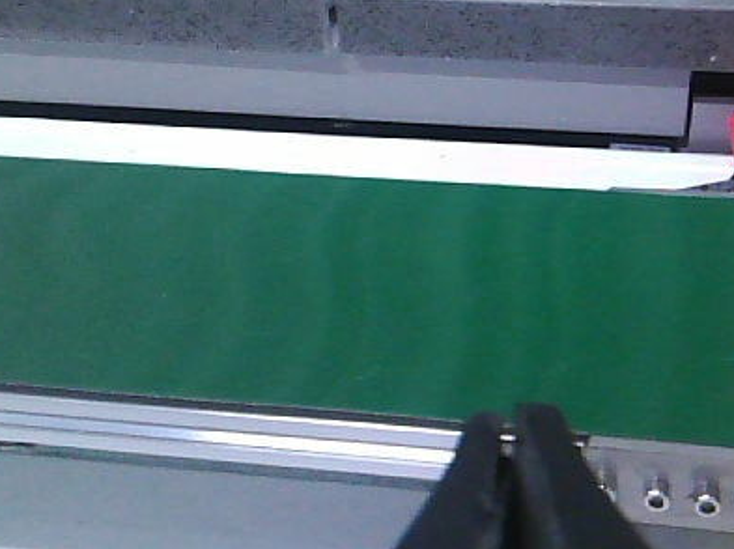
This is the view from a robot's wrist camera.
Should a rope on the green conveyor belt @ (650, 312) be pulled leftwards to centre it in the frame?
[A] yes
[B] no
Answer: [A] yes
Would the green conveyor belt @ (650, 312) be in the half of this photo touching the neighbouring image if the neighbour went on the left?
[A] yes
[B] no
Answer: [B] no
